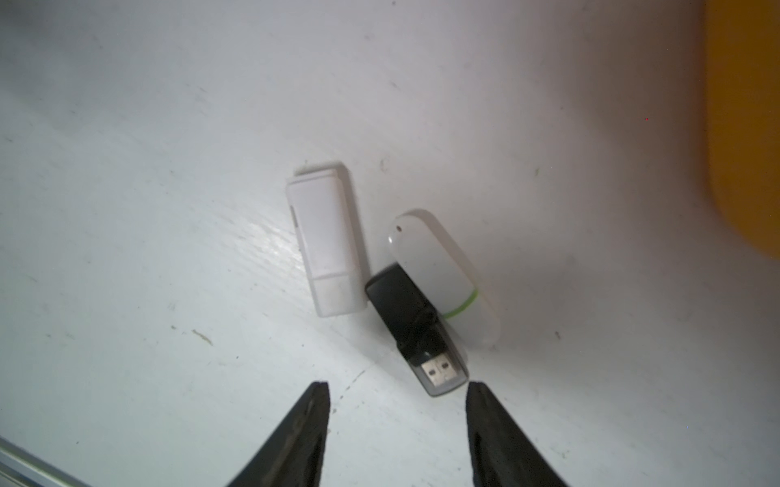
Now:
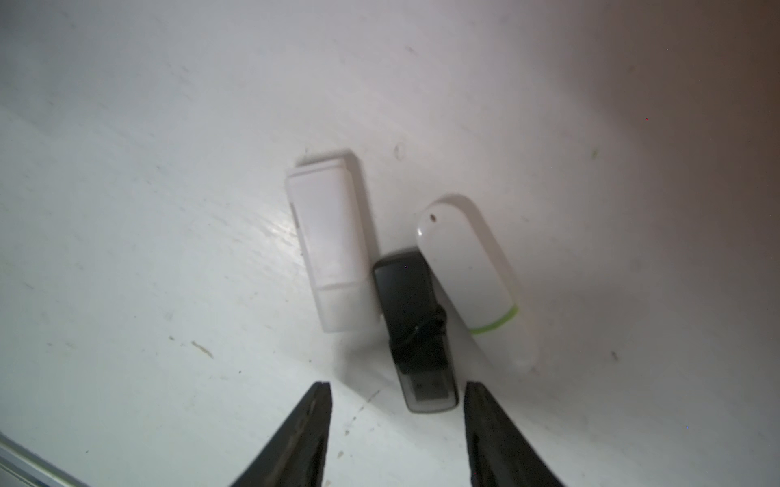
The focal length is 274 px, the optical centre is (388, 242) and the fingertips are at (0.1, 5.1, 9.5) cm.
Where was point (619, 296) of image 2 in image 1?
[557, 284]
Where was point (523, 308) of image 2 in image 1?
[485, 293]
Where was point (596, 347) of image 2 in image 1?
[544, 323]
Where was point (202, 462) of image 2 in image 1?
[197, 447]
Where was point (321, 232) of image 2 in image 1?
[317, 231]
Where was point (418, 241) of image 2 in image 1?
[389, 247]
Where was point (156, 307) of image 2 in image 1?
[160, 298]
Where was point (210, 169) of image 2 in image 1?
[219, 175]
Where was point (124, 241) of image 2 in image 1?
[133, 237]
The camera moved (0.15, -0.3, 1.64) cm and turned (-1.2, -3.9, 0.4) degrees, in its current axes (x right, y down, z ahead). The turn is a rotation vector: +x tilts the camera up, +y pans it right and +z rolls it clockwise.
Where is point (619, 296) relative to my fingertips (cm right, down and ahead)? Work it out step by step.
Match in image 1: (557, 284)
Lens distortion: small
Without the rotation = (557, 284) rotated by (1.2, 3.9, -0.4) degrees = (584, 279)
Shift in x = 584 − 619 = -35 px
Pixels from centre = 584 − 388 = 196 px
Depth = (focal length × move right − pixels from centre × move ahead) / shift = (274 × 0.15 − 196 × 1.64) / (-35) = (41.1 − 321.44) / (-35) = -280.34 / (-35) = 8.0 cm
Right of the camera = (x − centre x) × depth / focal length = (619 − 388) × 8.0 / 274 = 6.7 cm
Down from the camera = (y − centre y) × depth / focal length = (296 − 242) × 8.0 / 274 = 1.6 cm
Offset = (right, down, depth) − fingertips = (6.7, 1.6, 8.0) − (0.1, 5.1, 9.5) = (6.6, -3.5, -1.5) cm
Would closing now pinch that exact spot? no
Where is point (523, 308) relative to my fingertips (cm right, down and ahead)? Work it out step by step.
Match in image 1: (485, 293)
Lens distortion: small
Without the rotation = (485, 293) rotated by (1.2, 3.9, -0.4) degrees = (506, 288)
Shift in y = 288 − 308 = -20 px
Pixels from centre = 288 − 242 = 46 px
Depth = (focal length × move down − pixels from centre × move ahead) / shift = (274 × (-0.3) − 46 × 1.64) / (-20) = (-82.2 − 75.44) / (-20) = -157.64 / (-20) = 7.9 cm
Right of the camera = (x − centre x) × depth / focal length = (523 − 388) × 7.9 / 274 = 3.9 cm
Down from the camera = (y − centre y) × depth / focal length = (308 − 242) × 7.9 / 274 = 1.9 cm
Offset = (right, down, depth) − fingertips = (3.9, 1.9, 7.9) − (0.1, 5.1, 9.5) = (3.8, -3.2, -1.6) cm
Would closing now pinch that exact spot? no
